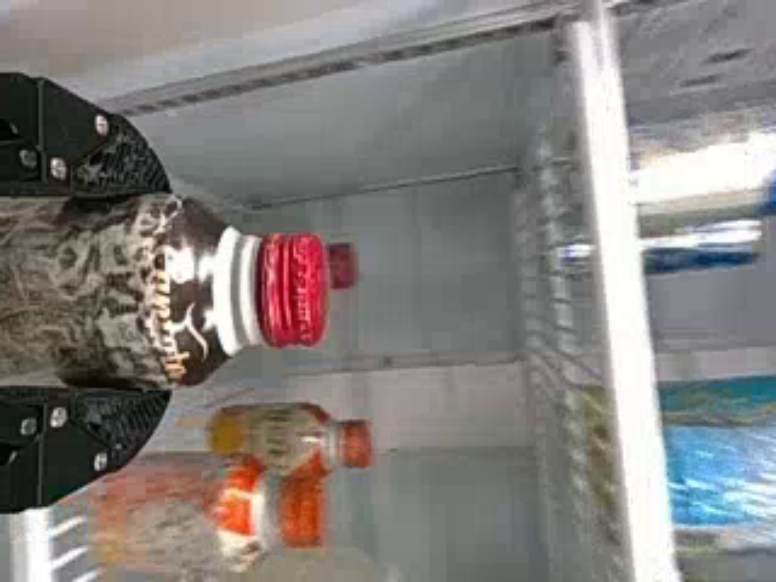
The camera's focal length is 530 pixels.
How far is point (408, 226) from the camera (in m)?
0.557
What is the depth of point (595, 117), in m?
0.192
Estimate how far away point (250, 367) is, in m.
0.574
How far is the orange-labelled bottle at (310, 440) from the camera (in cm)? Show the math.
Actual size: about 13.0 cm
Endpoints: (209, 440), (369, 440)
Size in the image = 369 - 209 = 160 px
Depth = focal length * actual size / size in the image = 530 * 13.0 / 160 = 43.1 cm
